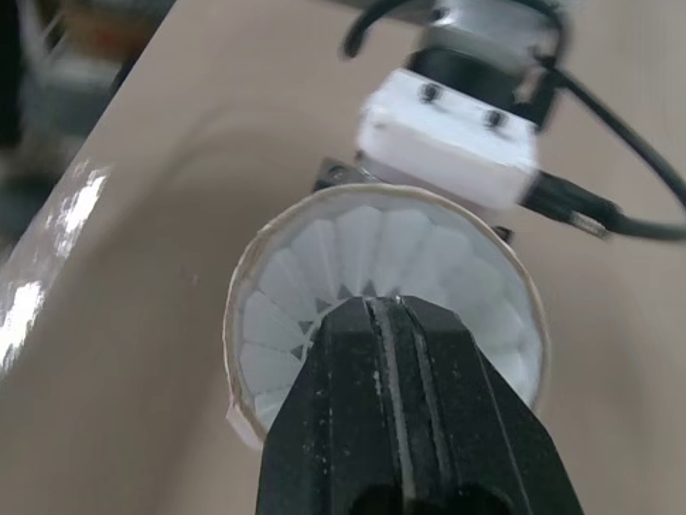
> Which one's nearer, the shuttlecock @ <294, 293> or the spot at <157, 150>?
shuttlecock @ <294, 293>
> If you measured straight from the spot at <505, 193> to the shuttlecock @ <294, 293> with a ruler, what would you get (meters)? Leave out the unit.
0.072
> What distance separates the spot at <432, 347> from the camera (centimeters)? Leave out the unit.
7.1
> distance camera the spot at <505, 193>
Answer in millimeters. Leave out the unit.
152
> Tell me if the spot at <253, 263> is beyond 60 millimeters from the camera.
Yes
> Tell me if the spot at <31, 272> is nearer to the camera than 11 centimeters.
No
